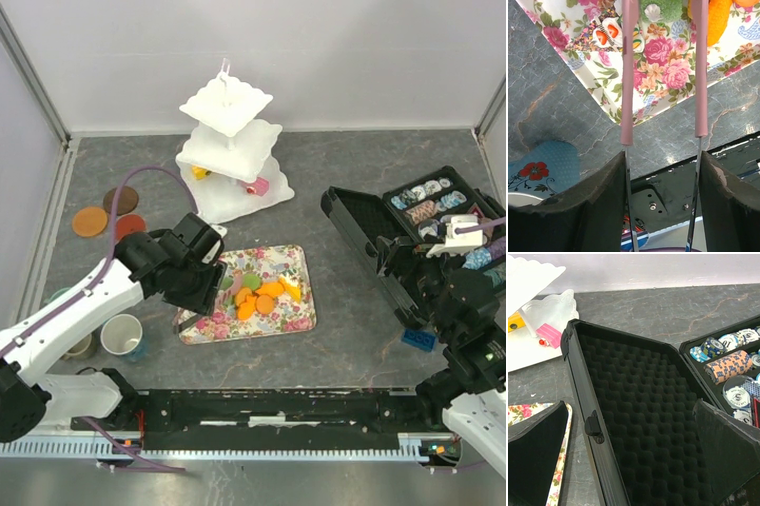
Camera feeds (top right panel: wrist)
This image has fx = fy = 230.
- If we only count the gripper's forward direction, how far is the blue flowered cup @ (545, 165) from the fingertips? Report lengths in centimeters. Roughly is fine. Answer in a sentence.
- Projected onto the approach axis, the distance from the fingertips to the blue flowered cup @ (545, 165) comes to 4 centimeters.
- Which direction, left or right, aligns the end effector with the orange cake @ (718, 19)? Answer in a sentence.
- The lateral correction needed for the orange cake @ (718, 19) is to the right.
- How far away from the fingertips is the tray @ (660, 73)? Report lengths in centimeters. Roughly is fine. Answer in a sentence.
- Right now, the tray @ (660, 73) is 13 centimeters from the gripper tips.
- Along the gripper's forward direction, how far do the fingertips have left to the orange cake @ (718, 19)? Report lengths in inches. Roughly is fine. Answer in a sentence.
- The axial distance from the jaws to the orange cake @ (718, 19) is 5 inches.
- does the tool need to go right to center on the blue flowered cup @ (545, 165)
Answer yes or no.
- no
